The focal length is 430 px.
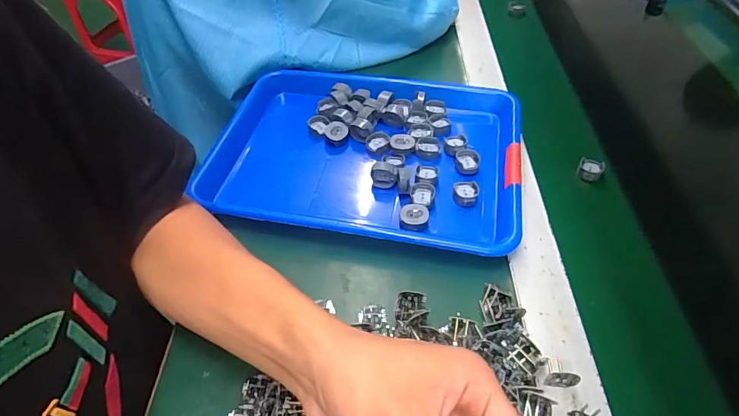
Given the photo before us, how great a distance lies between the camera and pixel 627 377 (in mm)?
530

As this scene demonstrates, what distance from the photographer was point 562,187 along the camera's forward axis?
1.855 ft

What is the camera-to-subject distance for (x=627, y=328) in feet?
1.754

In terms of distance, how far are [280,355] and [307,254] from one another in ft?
0.602

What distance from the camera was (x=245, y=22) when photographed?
56.9 cm

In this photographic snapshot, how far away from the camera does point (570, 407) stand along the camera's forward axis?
0.319 meters

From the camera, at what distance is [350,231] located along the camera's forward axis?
1.320 feet

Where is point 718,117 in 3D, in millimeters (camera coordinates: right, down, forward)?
(951, -247, 1172)

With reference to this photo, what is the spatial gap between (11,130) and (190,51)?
424 mm

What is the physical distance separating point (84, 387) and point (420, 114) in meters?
0.419

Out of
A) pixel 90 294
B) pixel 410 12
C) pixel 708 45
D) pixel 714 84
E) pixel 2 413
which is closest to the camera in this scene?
pixel 2 413

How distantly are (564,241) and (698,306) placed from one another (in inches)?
11.64

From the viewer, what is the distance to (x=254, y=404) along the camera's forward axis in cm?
32.3

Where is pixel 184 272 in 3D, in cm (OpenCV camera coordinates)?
(-12.8, 4.5, 29.7)

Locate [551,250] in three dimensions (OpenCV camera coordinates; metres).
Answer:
(0.172, 0.040, 0.409)

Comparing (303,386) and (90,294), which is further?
(90,294)

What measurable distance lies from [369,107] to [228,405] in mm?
351

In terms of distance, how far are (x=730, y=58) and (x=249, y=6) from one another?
36.87 inches

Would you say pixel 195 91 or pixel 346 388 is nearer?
pixel 346 388

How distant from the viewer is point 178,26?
0.569m

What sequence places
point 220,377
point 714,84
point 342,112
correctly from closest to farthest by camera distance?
point 220,377 → point 342,112 → point 714,84

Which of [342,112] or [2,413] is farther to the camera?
[342,112]

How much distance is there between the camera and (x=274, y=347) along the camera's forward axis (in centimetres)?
24.8
